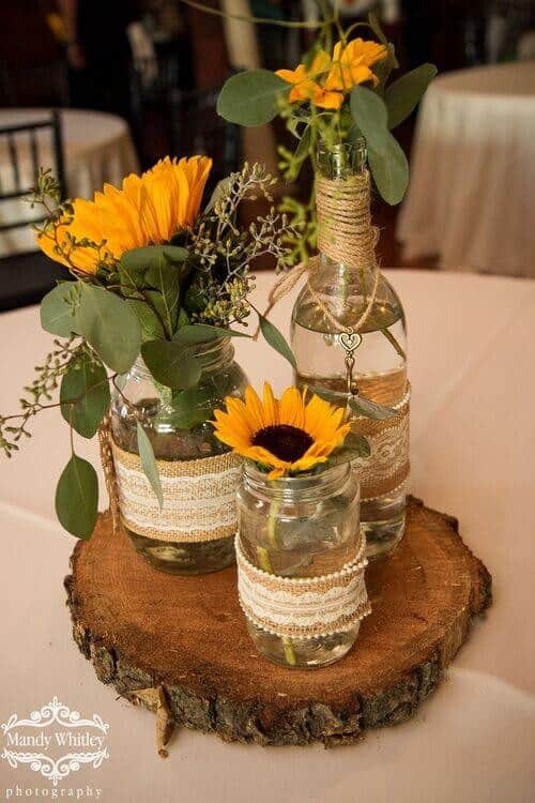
(1) Give your best guess for how wide the lace ribbon on jar at pixel (180, 495) is. Answer in a sentence.
Solution: It measures about 6 cm.
(2) Say the depth of the lace ribbon on jar at pixel (180, 495). Tell me briefly.
Solution: Roughly 105 cm from the viewpoint.
(3) What's the span of the sunflower at pixel (130, 214) along its longest direction? Tell me briefly.
Solution: Maybe 12 cm.
